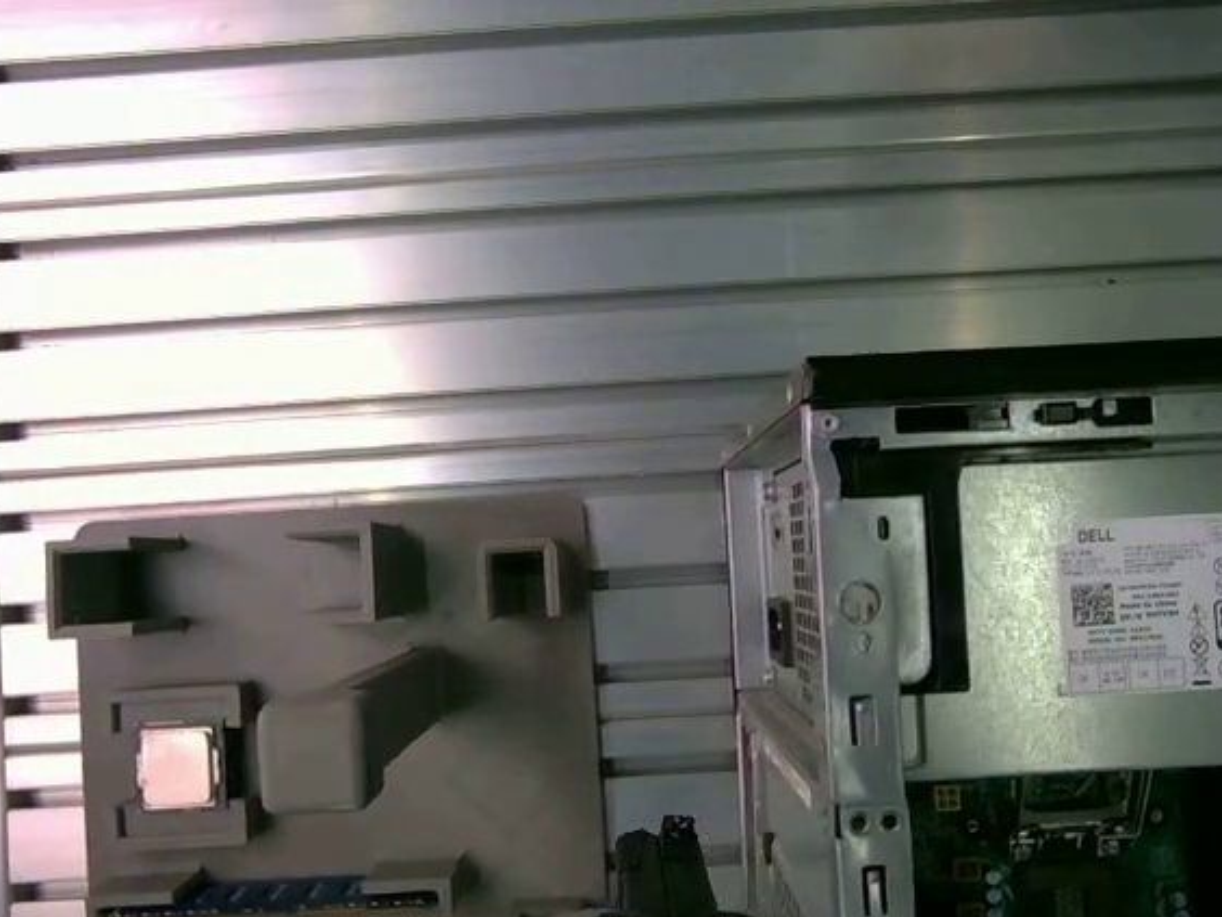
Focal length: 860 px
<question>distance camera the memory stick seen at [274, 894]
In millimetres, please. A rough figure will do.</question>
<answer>344 mm.</answer>
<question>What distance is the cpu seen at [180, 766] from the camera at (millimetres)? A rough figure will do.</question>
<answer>347 mm.</answer>
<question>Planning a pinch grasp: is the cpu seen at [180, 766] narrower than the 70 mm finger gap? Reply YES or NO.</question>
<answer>YES.</answer>
